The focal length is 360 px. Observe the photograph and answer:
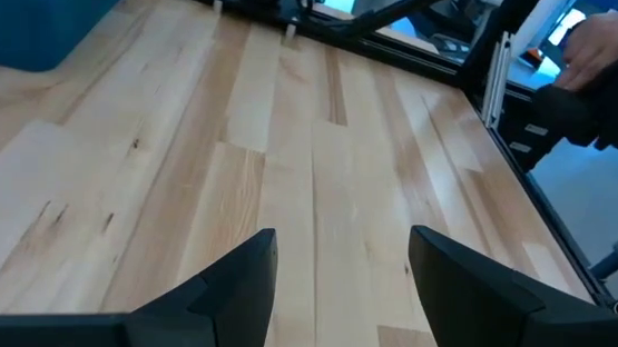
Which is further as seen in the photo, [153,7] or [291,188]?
[153,7]

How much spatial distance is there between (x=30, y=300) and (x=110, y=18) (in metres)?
0.336

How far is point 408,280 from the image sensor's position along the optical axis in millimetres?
273

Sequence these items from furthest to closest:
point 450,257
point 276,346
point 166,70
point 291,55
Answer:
point 291,55 > point 166,70 > point 276,346 > point 450,257

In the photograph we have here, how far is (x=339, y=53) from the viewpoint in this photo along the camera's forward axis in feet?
1.803

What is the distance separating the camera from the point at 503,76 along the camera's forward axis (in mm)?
544

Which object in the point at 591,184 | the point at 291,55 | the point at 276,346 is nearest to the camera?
the point at 276,346

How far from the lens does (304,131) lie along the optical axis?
37.0 centimetres

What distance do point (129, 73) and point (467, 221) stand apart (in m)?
0.356

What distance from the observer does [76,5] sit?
0.312 m

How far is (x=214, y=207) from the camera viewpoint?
0.262 m

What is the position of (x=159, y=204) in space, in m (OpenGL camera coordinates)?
(-0.103, -0.021, -0.247)

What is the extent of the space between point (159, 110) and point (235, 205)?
0.120m

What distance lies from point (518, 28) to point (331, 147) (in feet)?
1.276

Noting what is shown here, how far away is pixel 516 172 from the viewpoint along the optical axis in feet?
1.520

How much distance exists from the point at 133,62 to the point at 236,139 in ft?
0.453

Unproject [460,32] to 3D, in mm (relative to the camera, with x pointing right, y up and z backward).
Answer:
(841, 782, -2007)

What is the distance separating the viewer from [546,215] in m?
0.411

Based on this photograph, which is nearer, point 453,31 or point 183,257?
point 183,257

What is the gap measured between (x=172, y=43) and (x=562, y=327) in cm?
43.9

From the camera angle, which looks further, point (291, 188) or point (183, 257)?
point (291, 188)

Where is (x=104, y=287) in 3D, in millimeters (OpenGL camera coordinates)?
(-113, -63, -195)

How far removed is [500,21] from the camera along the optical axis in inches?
21.20
